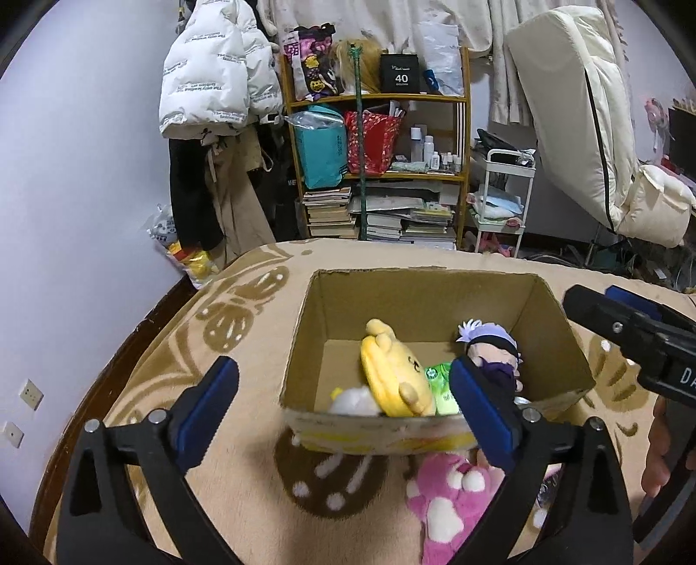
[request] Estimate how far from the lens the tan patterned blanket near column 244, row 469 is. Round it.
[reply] Along the camera's viewing axis, the tan patterned blanket near column 244, row 469 is 0.21 metres out.
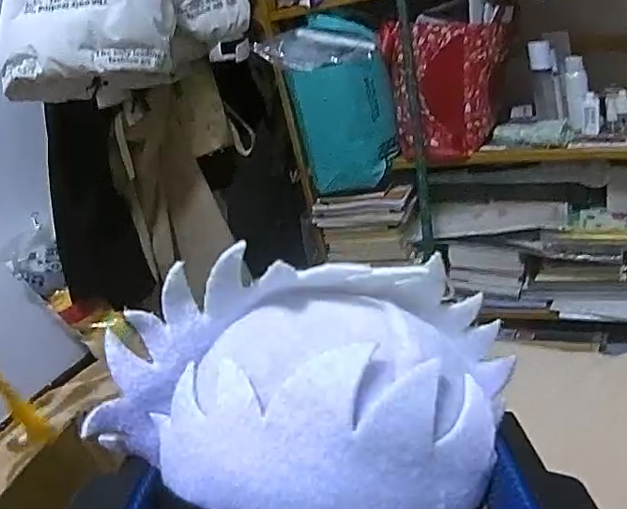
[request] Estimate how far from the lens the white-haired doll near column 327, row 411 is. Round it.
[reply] Along the camera's viewing axis, the white-haired doll near column 327, row 411 is 0.08 metres out.
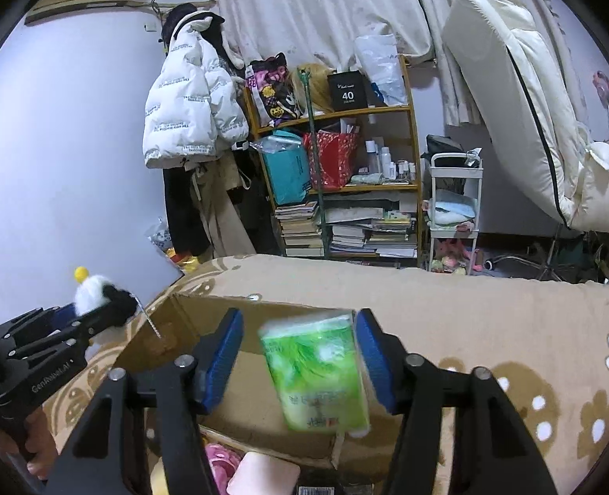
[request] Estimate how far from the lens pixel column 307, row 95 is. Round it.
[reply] Along the camera's viewing axis, pixel column 307, row 95 is 0.85 metres out.
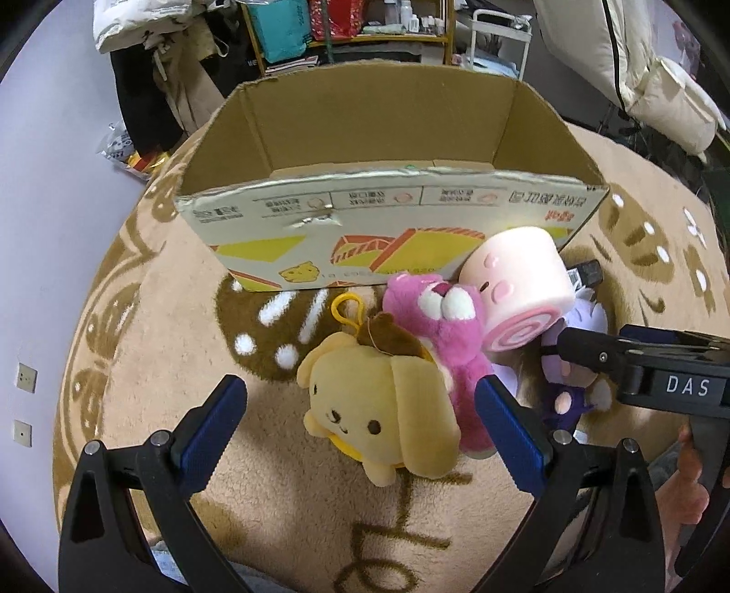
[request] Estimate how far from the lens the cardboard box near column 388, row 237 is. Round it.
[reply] Along the camera's viewing axis, the cardboard box near column 388, row 237 is 0.15 metres out.
